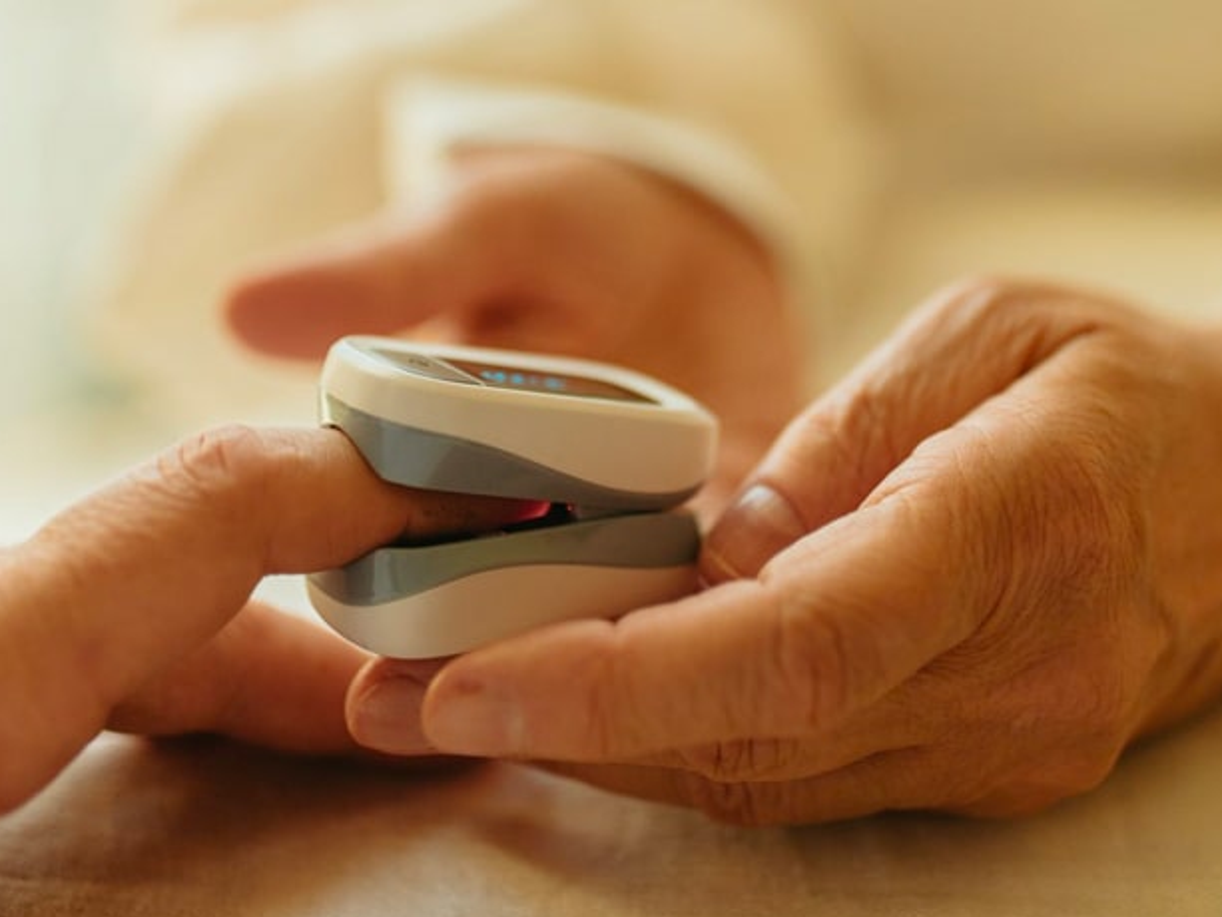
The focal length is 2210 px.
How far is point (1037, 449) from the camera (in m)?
0.300
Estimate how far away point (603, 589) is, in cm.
29.8
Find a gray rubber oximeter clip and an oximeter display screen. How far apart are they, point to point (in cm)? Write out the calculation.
Gray rubber oximeter clip: at (515, 457), depth ≈ 29.0 cm
Oximeter display screen: at (545, 381), depth ≈ 31.1 cm
Gap in the image plane ≈ 1.2 cm
Depth gap = 31.1 − 29.0 = 2.1 cm
Distance = √(gap in the image plane² + depth gap²) = √(1.2² + 2.1²) = 2.4 cm
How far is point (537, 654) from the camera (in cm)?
26.9
